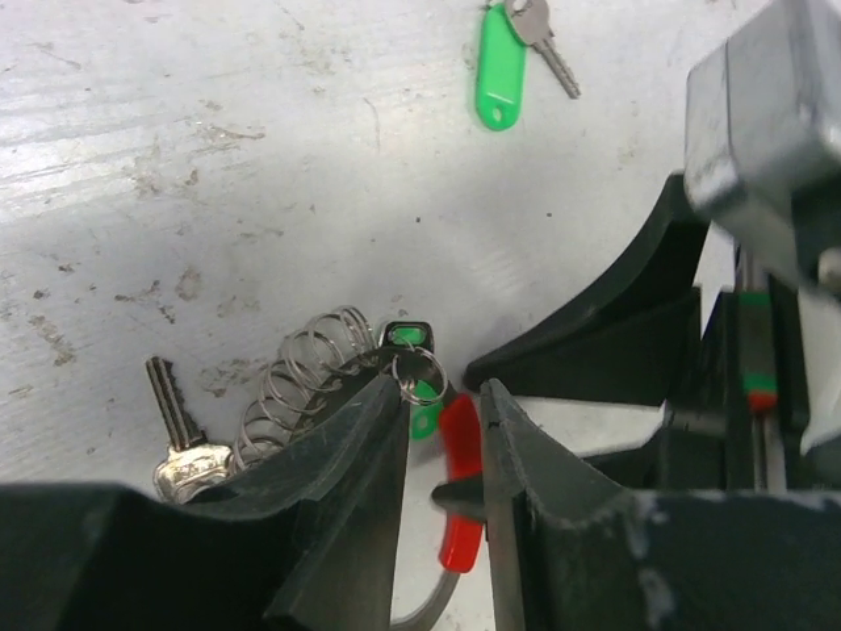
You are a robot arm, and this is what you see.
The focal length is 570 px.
Q1. Measure the gap from the fingertips to the bare silver key @ column 538, row 26.
A1. 16.9 cm

Q2. Is the robot's tool lined up with the green-tagged key @ column 502, row 49, allowing 1 cm of error?
A2. no

Q3. How far away does the green-tagged key @ column 502, row 49 sit from the point where this was shot?
A3. 22.6 cm

